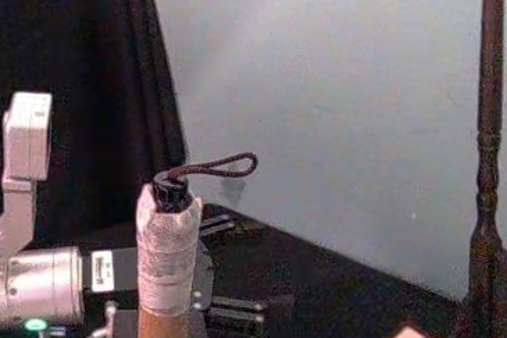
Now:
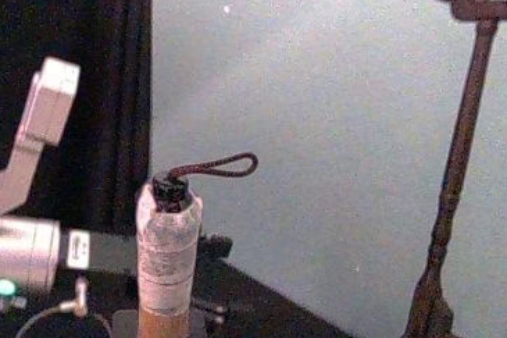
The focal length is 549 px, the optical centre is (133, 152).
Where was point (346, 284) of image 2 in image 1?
[405, 234]
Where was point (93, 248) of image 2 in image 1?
[117, 266]
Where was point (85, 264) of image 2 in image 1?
[111, 286]
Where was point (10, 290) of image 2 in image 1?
[42, 325]
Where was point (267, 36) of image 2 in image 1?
out of view
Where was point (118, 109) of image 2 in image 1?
[140, 93]
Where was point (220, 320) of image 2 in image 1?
[261, 318]
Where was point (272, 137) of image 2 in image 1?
[298, 92]
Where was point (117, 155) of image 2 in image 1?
[149, 139]
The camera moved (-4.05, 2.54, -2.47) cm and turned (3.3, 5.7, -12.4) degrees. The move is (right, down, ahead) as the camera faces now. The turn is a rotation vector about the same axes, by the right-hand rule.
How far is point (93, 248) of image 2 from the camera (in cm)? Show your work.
Same point in image 1: (117, 266)
Lens distortion: small
With the camera's turn undone = (117, 266) rotated by (-3.3, -5.7, 12.4) degrees = (34, 288)
Disparity in x = 34 - 93 = -59 px
Pixels from centre = 34 - 133 = -99 px
Depth = (focal length * move right - pixels from centre * move ahead) / disparity = (549 * (-4.05) - (-99) * (-2.47)) / (-59) = (-2223.45 - 244.53) / (-59) = -2467.98 / (-59) = 41.8 cm
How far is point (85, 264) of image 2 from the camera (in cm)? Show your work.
Same point in image 1: (111, 286)
Lens distortion: small
With the camera's turn undone = (111, 286) rotated by (-3.3, -5.7, 12.4) degrees = (23, 307)
Disparity in x = 23 - 85 = -62 px
Pixels from centre = 23 - 133 = -110 px
Depth = (focal length * move right - pixels from centre * move ahead) / disparity = (549 * (-4.05) - (-110) * (-2.47)) / (-62) = (-2223.45 - 271.7) / (-62) = -2495.15 / (-62) = 40.2 cm
